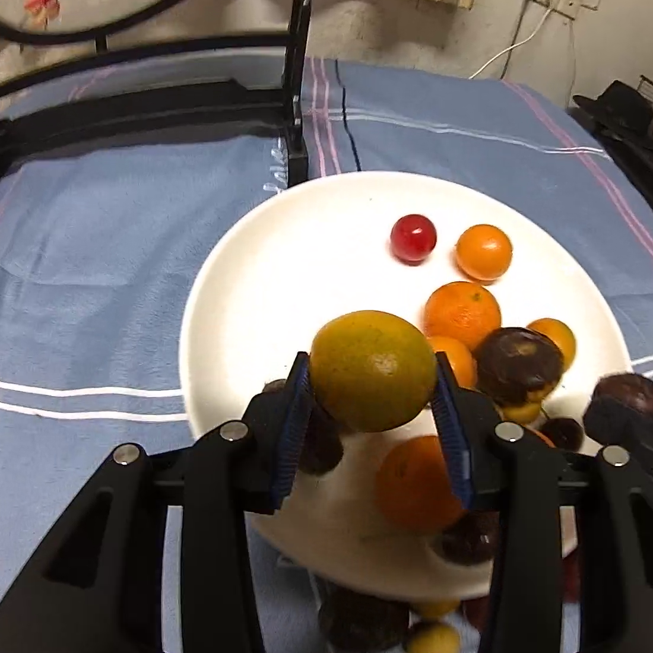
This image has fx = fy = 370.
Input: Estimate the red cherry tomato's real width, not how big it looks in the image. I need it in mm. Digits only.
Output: 29
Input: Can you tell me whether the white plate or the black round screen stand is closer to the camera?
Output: white plate
